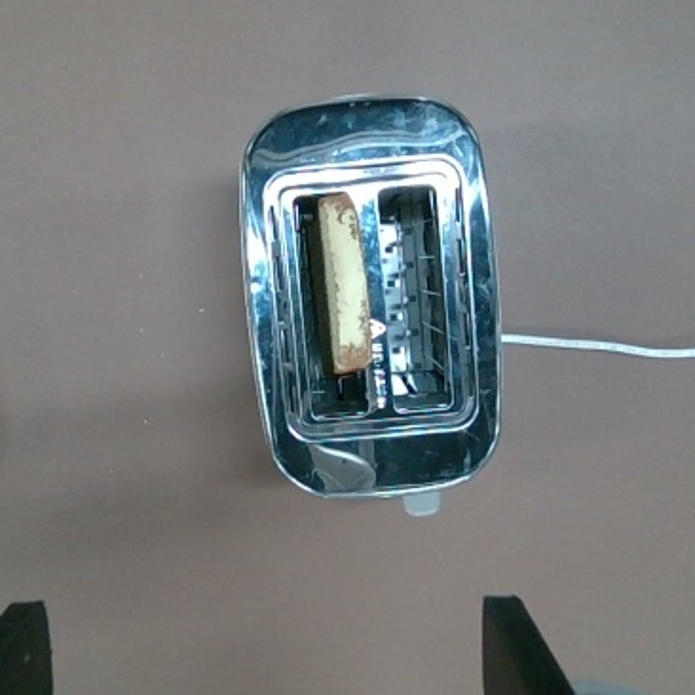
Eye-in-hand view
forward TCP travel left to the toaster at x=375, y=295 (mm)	302
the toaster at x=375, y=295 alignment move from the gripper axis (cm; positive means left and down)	[-5.0, -5.6]
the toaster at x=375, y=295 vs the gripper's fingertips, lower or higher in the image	higher
